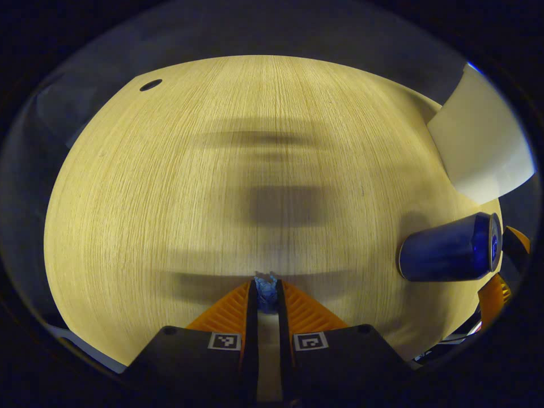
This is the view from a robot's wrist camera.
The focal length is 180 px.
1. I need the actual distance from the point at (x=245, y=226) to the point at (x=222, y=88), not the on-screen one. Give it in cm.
Approximately 23.3 centimetres.
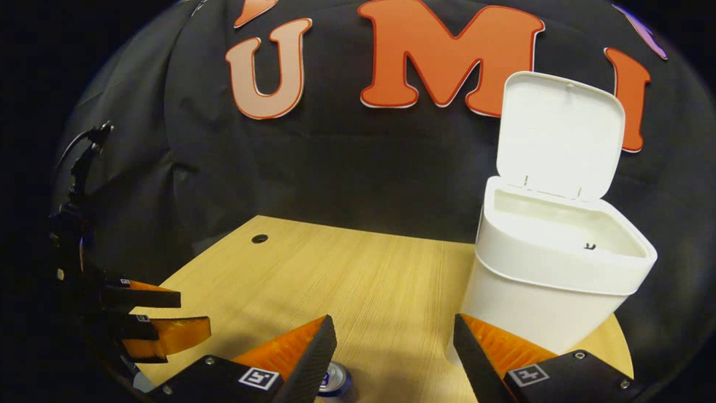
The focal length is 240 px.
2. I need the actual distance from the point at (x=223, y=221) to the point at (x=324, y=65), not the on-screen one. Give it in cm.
Approximately 56.3 centimetres.
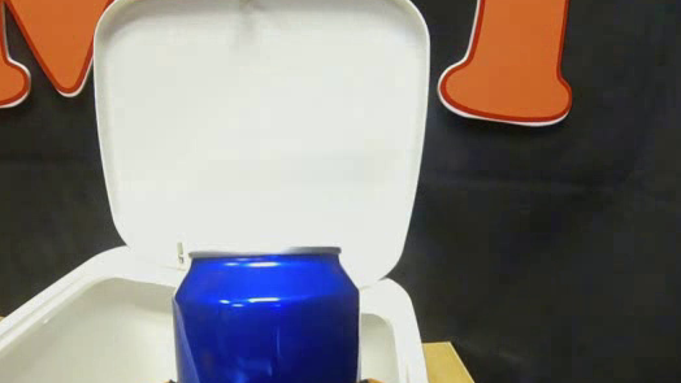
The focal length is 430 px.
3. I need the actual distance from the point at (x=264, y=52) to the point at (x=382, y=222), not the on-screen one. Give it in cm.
Approximately 12.6 centimetres.
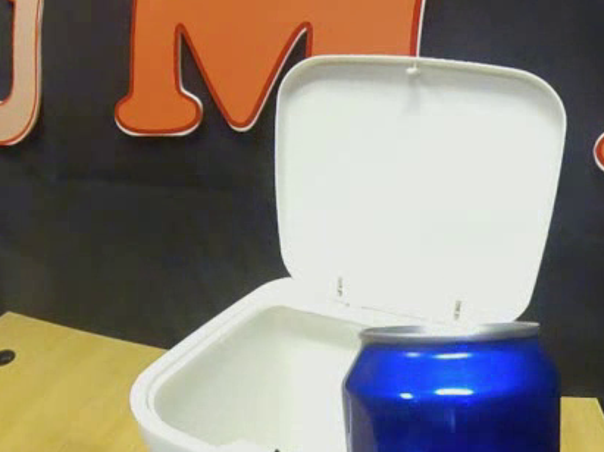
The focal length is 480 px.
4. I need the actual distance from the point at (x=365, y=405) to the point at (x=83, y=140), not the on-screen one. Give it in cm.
Approximately 51.0 centimetres.
